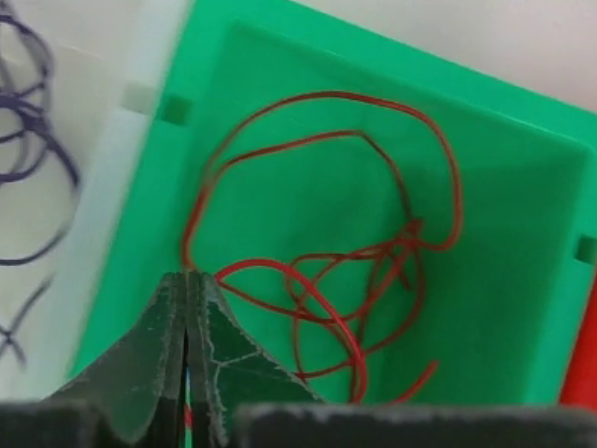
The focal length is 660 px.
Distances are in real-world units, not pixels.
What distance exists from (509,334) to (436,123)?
0.201 ft

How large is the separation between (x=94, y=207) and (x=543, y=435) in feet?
0.42

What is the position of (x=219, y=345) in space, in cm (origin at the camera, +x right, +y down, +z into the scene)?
(-1.2, 1.8, 9.8)

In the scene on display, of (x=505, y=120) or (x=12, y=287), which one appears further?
(x=12, y=287)

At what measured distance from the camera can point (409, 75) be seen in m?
0.17

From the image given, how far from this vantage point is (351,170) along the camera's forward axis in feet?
0.80

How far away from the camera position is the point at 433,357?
222 millimetres

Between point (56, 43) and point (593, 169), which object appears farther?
point (56, 43)

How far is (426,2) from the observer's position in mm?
256

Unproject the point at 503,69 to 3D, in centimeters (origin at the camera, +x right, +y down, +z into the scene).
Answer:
(7.7, -6.0, 26.5)

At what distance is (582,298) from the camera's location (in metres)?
0.18

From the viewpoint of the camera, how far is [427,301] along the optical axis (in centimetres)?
23.9

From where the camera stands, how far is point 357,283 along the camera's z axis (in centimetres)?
24.3

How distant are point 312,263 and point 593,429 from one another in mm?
203

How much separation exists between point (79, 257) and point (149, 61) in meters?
0.05

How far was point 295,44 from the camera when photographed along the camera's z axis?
161 millimetres

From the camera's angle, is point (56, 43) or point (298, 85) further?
point (56, 43)

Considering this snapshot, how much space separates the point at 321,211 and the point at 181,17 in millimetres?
104

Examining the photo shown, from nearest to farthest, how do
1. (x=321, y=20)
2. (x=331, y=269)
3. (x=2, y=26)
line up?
(x=321, y=20) → (x=2, y=26) → (x=331, y=269)

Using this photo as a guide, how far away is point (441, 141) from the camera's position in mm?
198

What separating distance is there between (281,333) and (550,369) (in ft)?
0.29

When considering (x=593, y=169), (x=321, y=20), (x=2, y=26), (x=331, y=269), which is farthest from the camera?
(x=331, y=269)

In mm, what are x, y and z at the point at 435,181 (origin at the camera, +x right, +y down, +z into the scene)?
(44, -14, 227)
